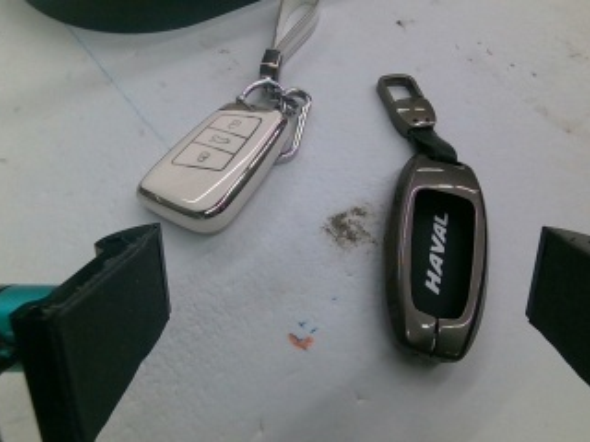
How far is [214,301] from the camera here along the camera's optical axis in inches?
6.05

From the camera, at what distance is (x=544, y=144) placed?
0.689ft

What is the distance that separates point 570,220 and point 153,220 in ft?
0.628

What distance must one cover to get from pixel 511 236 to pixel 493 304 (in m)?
0.037

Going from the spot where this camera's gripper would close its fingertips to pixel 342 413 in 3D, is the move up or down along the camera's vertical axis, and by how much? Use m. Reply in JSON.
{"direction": "down", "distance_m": 0.059}

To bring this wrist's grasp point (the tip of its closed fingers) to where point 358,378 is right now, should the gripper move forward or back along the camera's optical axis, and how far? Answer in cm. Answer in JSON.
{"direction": "forward", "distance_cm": 3.0}

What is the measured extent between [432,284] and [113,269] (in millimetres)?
117

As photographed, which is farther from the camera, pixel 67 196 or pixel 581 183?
pixel 581 183

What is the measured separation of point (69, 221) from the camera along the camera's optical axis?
0.544 feet

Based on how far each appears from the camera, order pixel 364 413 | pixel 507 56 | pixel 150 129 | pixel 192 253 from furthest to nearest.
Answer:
pixel 507 56, pixel 150 129, pixel 192 253, pixel 364 413

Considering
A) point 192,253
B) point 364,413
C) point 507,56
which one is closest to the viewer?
point 364,413

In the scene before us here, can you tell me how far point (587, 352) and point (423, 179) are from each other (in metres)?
0.101

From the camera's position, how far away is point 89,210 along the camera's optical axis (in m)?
0.169

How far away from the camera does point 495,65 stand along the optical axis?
0.787ft

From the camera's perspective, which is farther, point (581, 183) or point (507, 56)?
point (507, 56)

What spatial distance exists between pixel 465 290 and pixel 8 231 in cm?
18.0

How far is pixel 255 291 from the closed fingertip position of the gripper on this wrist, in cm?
5.6

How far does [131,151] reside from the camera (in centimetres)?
18.6

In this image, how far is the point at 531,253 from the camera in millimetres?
175

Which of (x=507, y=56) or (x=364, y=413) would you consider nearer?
(x=364, y=413)

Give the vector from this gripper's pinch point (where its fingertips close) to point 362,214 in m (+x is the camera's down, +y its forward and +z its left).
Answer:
(-0.010, 0.065, -0.017)

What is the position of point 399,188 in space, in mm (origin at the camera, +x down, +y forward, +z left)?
(-14, 172, -45)

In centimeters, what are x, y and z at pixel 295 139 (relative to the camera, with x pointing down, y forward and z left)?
(-4.0, 19.6, -0.1)

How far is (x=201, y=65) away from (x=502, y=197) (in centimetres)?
17.0

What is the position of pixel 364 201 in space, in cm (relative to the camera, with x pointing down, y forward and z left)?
(-0.9, 18.2, -3.2)

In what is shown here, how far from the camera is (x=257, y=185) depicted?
168 mm

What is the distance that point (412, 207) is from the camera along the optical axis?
6.42 inches
